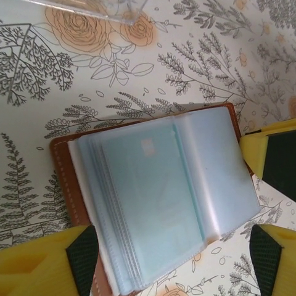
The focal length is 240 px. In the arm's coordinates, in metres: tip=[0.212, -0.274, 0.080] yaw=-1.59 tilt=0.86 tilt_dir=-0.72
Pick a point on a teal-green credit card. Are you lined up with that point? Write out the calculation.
Teal-green credit card: pixel (145, 185)
Going straight down, the gripper lands at: (120, 223)
Offset right in the image ≈ 0.017 m
Offset up in the image ≈ 0.021 m
Image right, in the arm's axes = (cos(yaw), sin(yaw)) = (cos(-1.59), sin(-1.59)) = (-0.019, -1.000)
Image up, in the arm's axes = (-sin(yaw), cos(yaw)) = (1.000, -0.019)
Move = offset right × image right + offset up × image up = 0.017 × (-0.019, -1.000) + 0.021 × (1.000, -0.019) = (0.021, -0.017) m
Goal = tip + move = (0.212, -0.274) + (0.021, -0.017) = (0.233, -0.291) m
Length of the move = √(0.021² + (-0.017)²) = 0.027 m
Lined up (within 0.02 m)? 0.027 ≥ 0.02, so no
